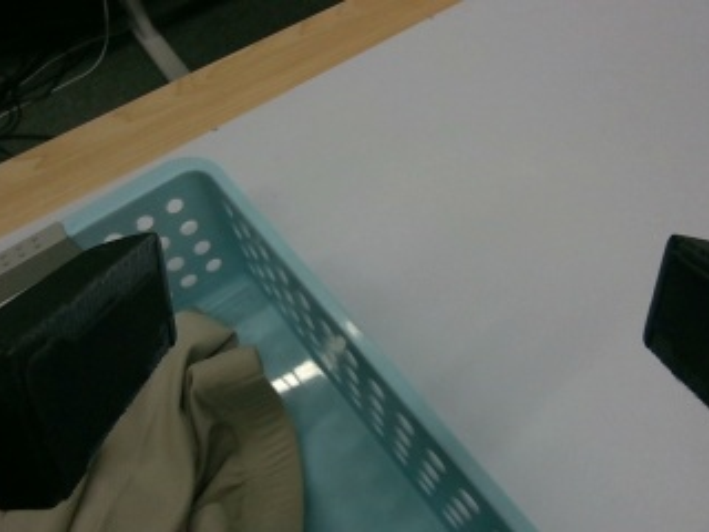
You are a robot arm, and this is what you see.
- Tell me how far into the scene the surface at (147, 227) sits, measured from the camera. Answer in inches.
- 8.5 in.
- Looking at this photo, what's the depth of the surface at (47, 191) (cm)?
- I'd estimate 35.0 cm.
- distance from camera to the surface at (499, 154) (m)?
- 0.316 m or so.
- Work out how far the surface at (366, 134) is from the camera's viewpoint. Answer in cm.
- Close to 33.7 cm.
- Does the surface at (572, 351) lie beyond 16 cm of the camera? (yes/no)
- yes
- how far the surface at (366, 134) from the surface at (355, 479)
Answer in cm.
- roughly 22.4 cm
